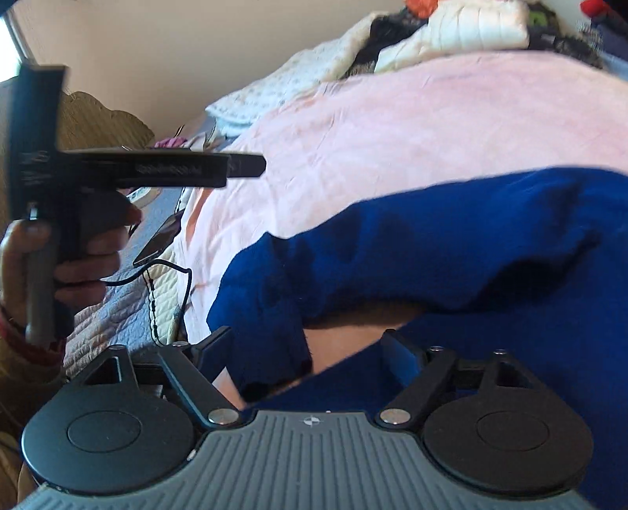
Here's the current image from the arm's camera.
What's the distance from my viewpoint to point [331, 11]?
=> 143.0 cm
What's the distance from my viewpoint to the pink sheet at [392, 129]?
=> 35.8 cm
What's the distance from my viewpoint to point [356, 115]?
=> 42.3 cm
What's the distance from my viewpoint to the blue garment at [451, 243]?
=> 20.7 cm
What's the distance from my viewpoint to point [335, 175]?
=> 33.5 cm
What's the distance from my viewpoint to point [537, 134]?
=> 24.6 cm
